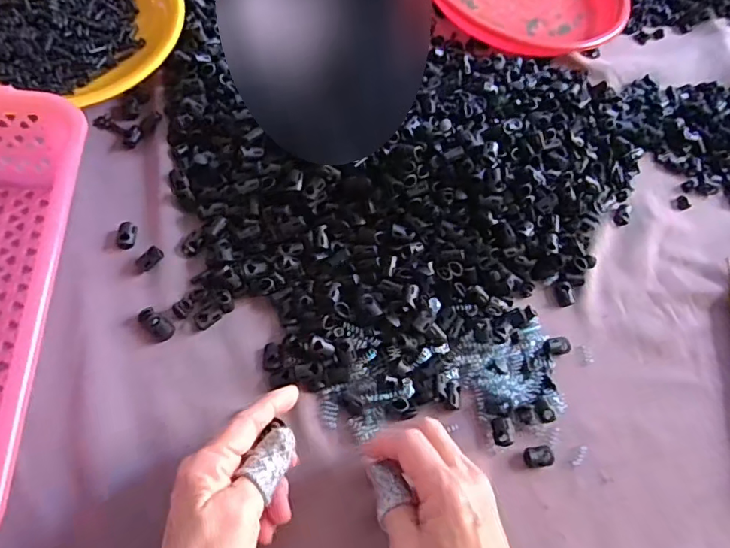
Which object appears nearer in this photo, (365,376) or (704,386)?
(365,376)

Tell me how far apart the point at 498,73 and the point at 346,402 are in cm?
34.3

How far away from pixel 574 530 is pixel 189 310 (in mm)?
319

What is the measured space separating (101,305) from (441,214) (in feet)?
0.885

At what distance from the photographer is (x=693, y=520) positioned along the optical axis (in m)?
0.401

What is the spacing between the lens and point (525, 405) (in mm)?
404

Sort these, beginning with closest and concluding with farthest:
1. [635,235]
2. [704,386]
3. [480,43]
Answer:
[704,386] → [635,235] → [480,43]

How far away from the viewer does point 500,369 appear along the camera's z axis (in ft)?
1.349

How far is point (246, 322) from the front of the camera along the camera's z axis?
39.7 cm

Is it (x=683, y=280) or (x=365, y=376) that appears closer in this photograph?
(x=365, y=376)

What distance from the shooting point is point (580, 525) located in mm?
384

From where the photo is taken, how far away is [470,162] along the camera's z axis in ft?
1.394

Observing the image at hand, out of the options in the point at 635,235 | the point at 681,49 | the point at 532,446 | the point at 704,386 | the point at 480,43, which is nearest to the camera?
the point at 532,446

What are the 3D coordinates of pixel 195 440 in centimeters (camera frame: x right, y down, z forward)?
(-11.5, 11.2, 35.4)

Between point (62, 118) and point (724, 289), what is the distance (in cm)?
57.6

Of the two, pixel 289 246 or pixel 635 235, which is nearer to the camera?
pixel 289 246

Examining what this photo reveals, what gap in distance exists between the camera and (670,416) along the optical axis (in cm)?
43.5

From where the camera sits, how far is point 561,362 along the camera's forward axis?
43.1 centimetres

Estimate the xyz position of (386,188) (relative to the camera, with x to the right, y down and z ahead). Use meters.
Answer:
(0.017, -0.069, 0.412)

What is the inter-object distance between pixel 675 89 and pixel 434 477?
54.8 centimetres

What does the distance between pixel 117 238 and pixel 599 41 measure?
54.7cm

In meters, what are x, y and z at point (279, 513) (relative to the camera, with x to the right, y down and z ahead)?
(-0.053, 0.145, 0.322)

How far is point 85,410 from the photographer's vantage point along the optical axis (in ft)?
1.142
